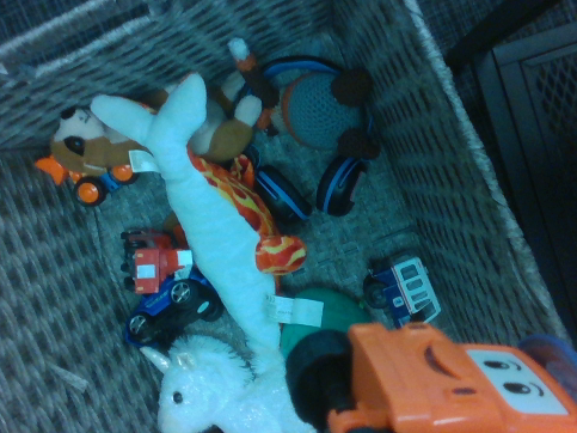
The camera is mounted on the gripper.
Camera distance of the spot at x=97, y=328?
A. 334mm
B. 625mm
B. 625mm
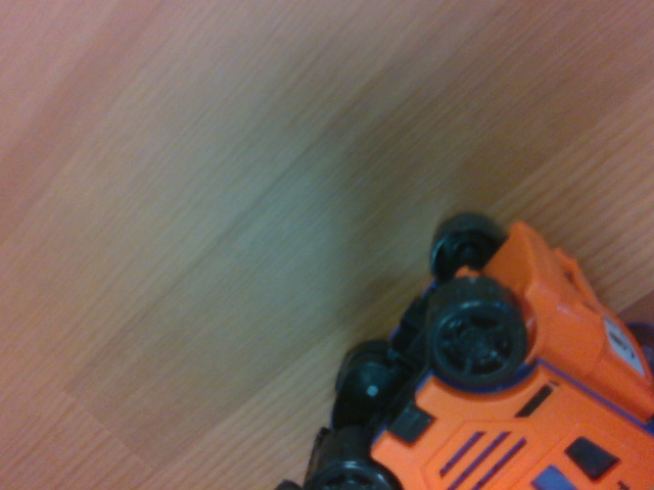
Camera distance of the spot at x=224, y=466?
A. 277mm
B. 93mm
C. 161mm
C. 161mm
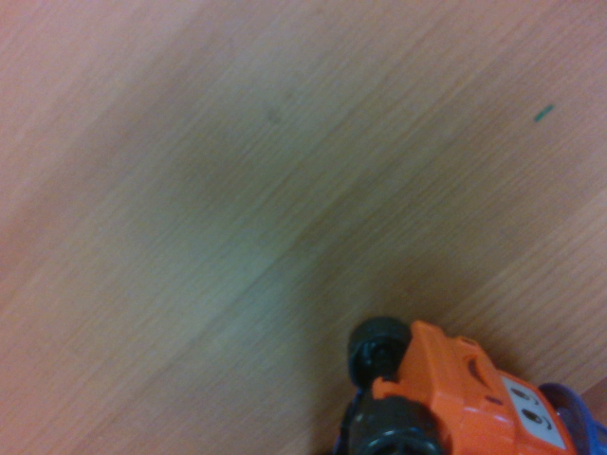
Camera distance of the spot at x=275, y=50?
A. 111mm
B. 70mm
A. 111mm
